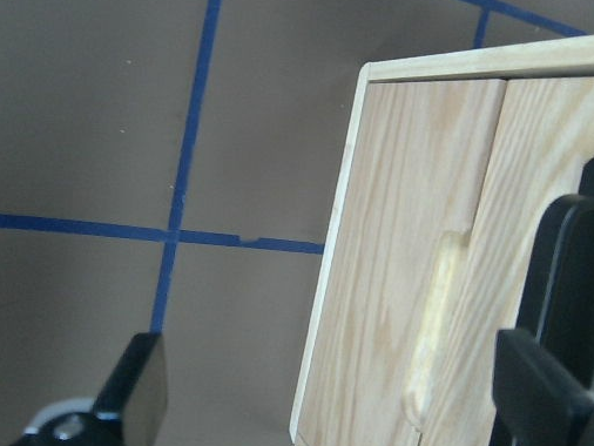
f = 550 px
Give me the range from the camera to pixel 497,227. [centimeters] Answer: 29.4 centimeters
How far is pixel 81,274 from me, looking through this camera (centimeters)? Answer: 40.1 centimeters
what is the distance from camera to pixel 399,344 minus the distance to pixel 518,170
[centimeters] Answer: 7.7 centimeters
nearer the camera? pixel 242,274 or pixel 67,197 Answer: pixel 67,197
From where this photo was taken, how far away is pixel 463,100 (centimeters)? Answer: 32.8 centimeters
